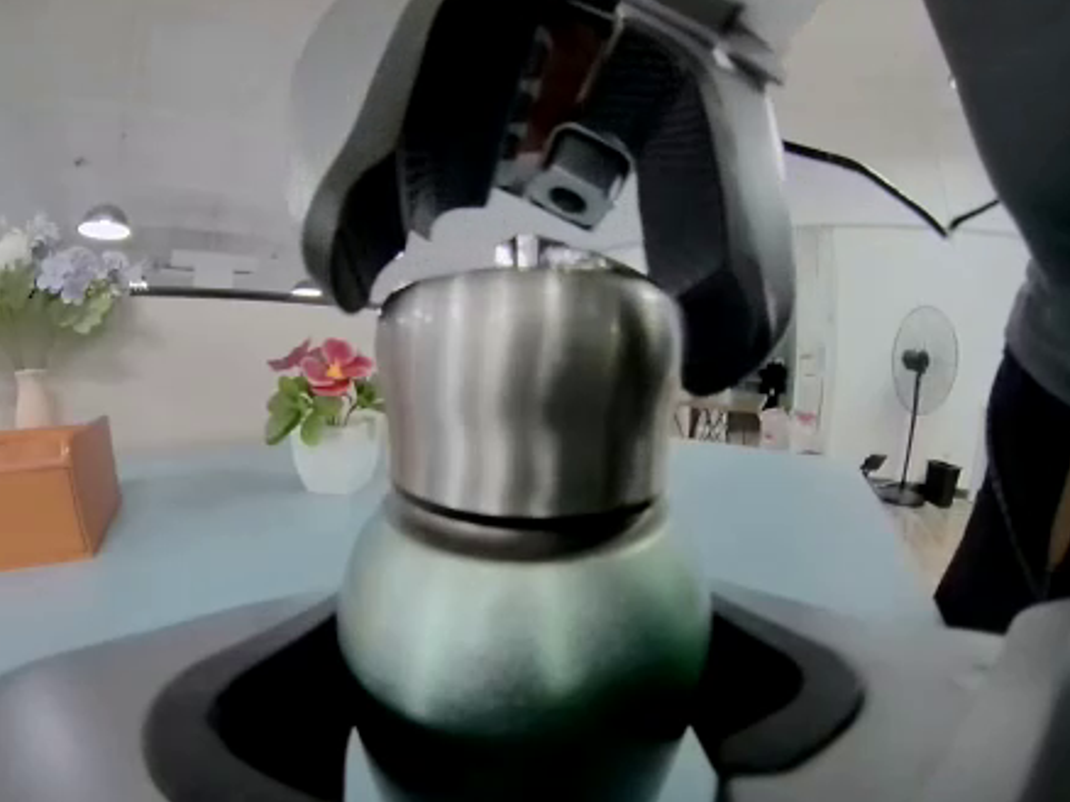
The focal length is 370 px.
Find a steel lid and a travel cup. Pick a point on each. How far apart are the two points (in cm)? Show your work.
Steel lid: pixel (526, 392), depth: about 6.2 cm
Travel cup: pixel (521, 612), depth: about 6.4 cm
Offset across the image: about 4.1 cm
Depth offset = 6.4 - 6.2 = 0.2 cm
Distance = sqrt(offset across the image^2 + depth offset^2) = sqrt(4.1^2 + 0.2^2) = 4.1 cm
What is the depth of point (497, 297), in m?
0.060
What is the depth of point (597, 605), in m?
0.066
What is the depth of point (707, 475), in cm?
42.0
